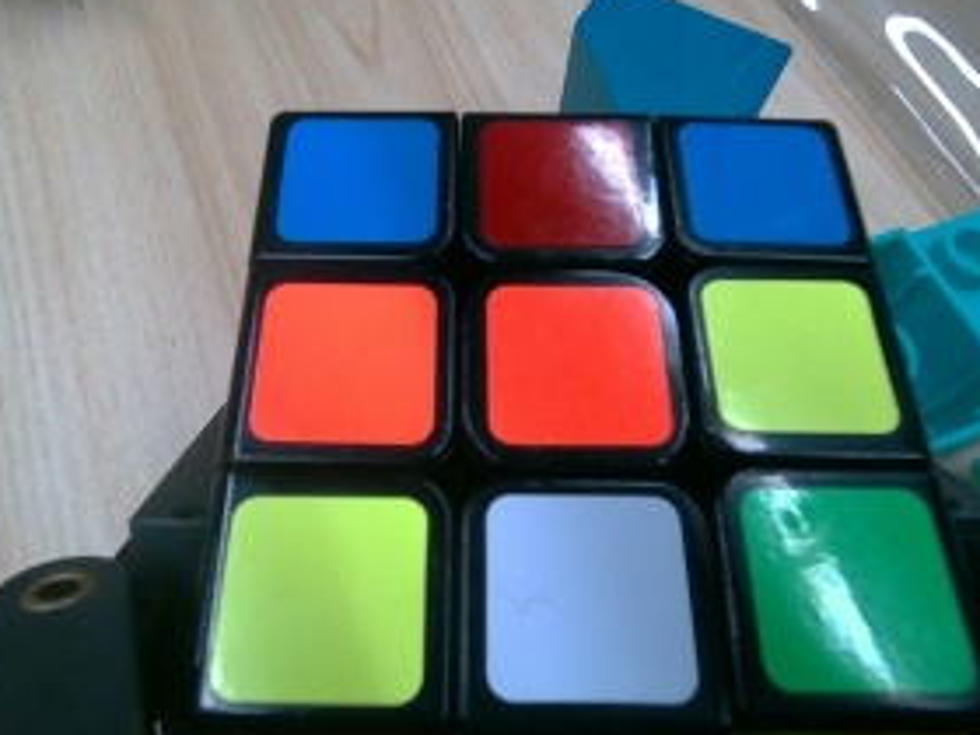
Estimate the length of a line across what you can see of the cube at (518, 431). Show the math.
Physical size ≈ 6.3 cm
Opposite edges: (227, 426), (923, 438)
Size in the image = √((923 - 227)² + (438 - 426)²) = 696 px
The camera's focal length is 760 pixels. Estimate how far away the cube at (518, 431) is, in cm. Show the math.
Depth = focal length × physical size / size in the image = 760 × 6.3 / 696 = 6.9 cm
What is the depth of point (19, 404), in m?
0.122
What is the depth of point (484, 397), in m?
0.070
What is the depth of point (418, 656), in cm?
6.1
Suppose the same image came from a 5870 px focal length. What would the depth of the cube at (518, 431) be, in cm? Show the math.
Depth = focal length × physical size / size in the image = 5870 × 6.3 / 696 = 53.1 cm
